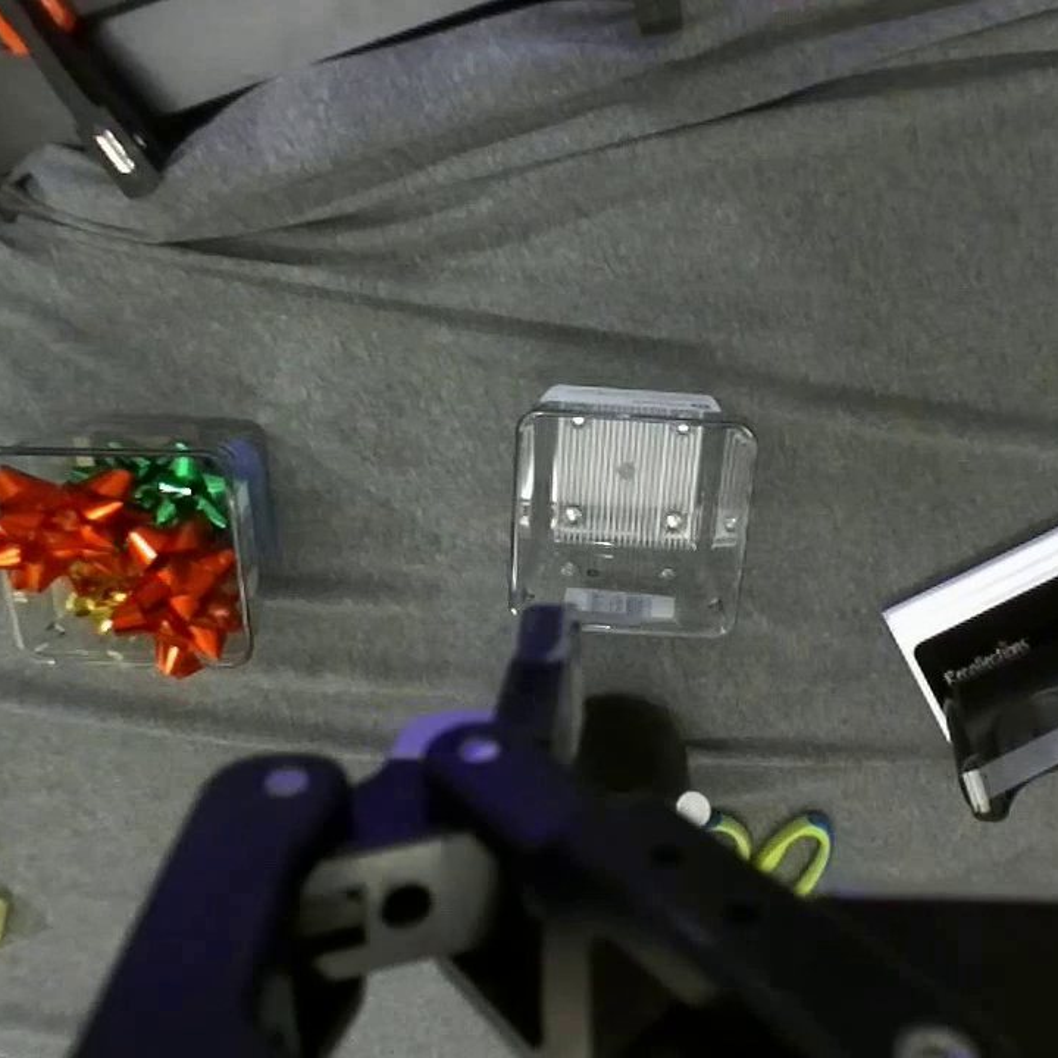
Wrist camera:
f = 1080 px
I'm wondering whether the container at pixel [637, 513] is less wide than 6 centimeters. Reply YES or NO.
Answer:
NO
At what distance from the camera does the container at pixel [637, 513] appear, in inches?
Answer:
21.3
